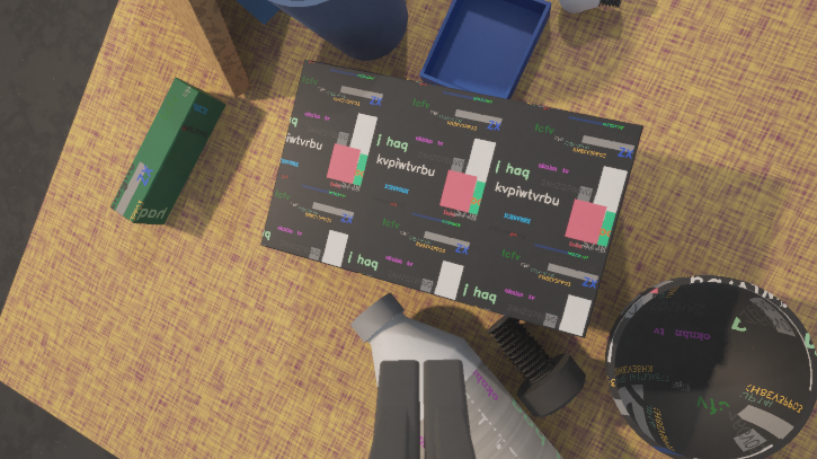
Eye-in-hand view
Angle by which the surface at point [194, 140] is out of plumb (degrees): 0 deg
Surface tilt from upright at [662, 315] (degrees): 55 deg
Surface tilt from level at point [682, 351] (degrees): 0 deg
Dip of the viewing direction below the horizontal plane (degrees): 76 deg
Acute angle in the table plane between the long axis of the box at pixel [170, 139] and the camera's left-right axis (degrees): 59 deg
